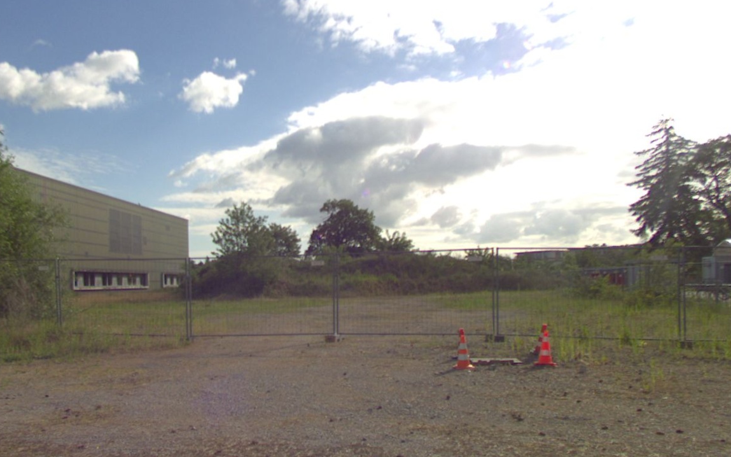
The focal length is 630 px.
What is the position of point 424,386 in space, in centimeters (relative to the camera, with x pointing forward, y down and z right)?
(872, 208, 78)

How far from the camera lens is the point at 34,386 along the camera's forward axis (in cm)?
837

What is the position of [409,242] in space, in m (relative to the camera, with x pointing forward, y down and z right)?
(81.68, 1.76, 5.18)

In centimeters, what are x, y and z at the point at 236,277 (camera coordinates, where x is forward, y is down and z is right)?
(5274, 405, -1089)

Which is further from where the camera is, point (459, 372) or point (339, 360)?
point (339, 360)

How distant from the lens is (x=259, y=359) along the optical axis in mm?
11544

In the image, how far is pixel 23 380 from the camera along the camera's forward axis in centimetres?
883

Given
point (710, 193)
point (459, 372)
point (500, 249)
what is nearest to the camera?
point (459, 372)

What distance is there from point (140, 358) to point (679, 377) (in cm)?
902

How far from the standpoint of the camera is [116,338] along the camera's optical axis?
1394cm

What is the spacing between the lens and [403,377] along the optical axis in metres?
9.43

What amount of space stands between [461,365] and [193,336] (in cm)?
756

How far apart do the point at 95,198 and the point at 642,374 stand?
189 ft

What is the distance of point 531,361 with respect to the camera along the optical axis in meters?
10.8

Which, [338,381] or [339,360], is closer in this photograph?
[338,381]

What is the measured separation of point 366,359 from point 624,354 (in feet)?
14.3

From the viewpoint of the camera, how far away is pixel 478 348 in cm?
1270

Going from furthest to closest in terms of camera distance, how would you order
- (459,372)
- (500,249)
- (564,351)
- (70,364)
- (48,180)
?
(48,180)
(500,249)
(564,351)
(70,364)
(459,372)

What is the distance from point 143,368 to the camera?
1042cm

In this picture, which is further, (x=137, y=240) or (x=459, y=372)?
(x=137, y=240)

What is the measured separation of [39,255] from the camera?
21.0 metres

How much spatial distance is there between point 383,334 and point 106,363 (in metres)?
7.52

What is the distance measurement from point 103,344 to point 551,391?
906 centimetres
